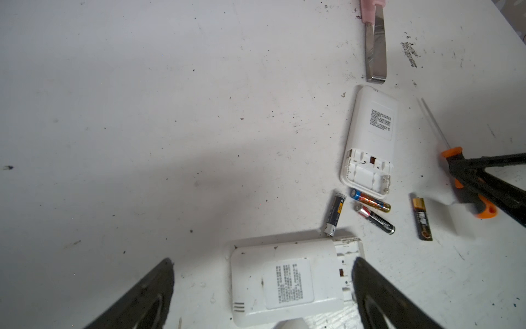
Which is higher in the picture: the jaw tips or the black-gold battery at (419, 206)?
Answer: the black-gold battery at (419, 206)
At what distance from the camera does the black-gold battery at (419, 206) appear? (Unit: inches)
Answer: 8.2 inches
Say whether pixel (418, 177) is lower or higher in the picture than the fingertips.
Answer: higher
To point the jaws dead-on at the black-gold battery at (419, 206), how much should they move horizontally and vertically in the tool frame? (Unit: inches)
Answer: 7.1 inches to the right / 1.9 inches down
